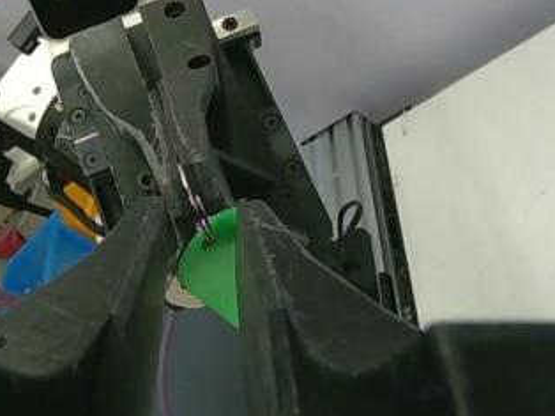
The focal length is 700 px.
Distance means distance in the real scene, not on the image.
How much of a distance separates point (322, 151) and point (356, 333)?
843mm

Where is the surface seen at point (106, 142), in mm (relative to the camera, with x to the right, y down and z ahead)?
(-58, -22, 233)

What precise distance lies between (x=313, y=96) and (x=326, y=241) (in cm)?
67.3

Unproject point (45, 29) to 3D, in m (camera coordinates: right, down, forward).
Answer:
(-0.093, -0.071, 0.265)

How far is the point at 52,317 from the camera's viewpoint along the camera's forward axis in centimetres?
8.0

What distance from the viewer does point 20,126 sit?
455 millimetres

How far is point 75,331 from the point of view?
0.248 feet

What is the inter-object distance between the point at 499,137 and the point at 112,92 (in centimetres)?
58.6

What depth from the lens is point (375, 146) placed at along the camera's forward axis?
871mm

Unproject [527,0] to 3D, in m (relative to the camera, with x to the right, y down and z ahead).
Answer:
(0.281, -0.234, 0.786)

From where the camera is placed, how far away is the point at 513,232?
26.05 inches

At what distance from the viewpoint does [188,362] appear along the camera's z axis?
2.869 ft

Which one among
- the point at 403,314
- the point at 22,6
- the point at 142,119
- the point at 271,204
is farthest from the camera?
the point at 22,6

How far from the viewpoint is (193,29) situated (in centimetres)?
23.2

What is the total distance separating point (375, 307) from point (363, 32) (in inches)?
30.05

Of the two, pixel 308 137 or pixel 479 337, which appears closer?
pixel 479 337

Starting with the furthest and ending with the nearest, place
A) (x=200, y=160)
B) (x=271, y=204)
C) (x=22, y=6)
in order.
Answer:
(x=22, y=6), (x=271, y=204), (x=200, y=160)

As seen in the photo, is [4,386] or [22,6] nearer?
[4,386]

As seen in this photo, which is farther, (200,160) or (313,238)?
(313,238)

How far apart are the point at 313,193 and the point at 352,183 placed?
0.611 meters

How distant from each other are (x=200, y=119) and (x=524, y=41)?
29.04 inches

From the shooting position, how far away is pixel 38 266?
1112mm

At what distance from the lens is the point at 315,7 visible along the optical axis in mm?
786
